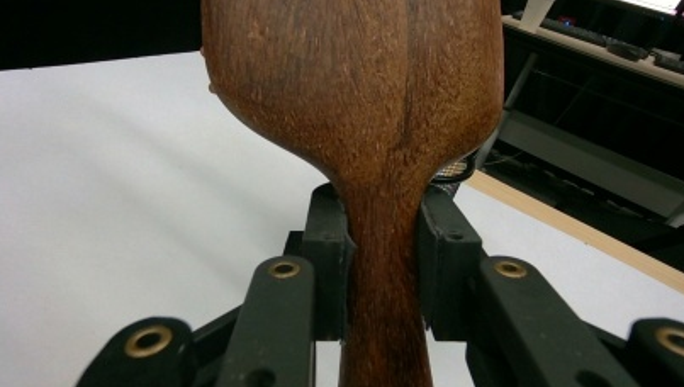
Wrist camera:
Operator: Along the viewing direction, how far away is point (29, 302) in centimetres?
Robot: 21.5
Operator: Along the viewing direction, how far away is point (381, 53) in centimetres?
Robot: 7.7
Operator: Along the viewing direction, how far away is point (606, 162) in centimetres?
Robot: 151.6
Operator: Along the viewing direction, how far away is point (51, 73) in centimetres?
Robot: 43.1
